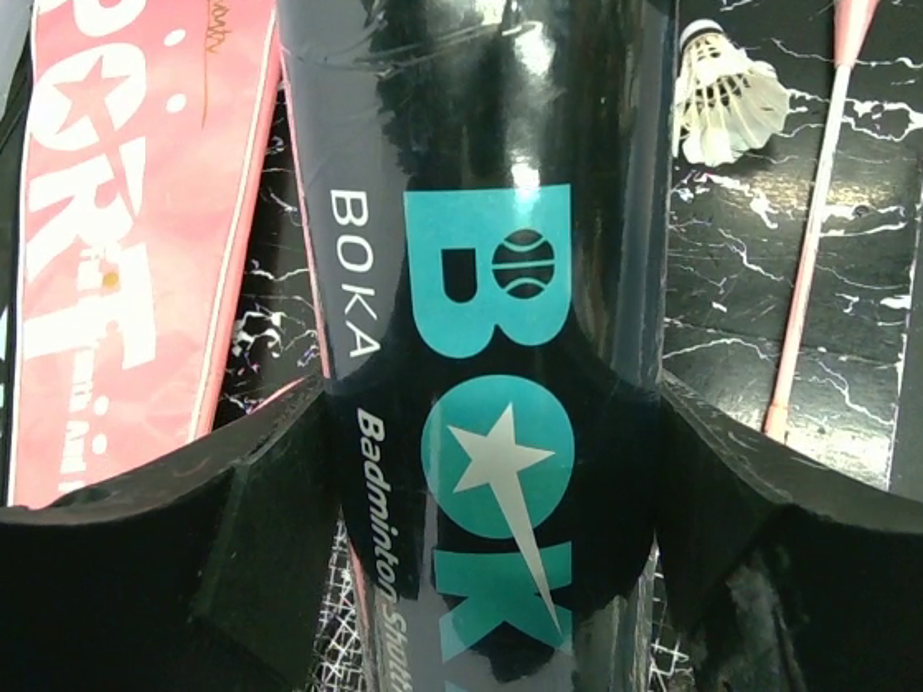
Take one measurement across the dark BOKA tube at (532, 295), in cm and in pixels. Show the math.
Physical size ≈ 5.8 cm
Edge pixels: (317, 295), (662, 295)
Size in pixels = 662 − 317 = 345 px
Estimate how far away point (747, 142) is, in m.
0.37
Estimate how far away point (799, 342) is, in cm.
33.1
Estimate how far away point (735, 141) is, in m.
0.37
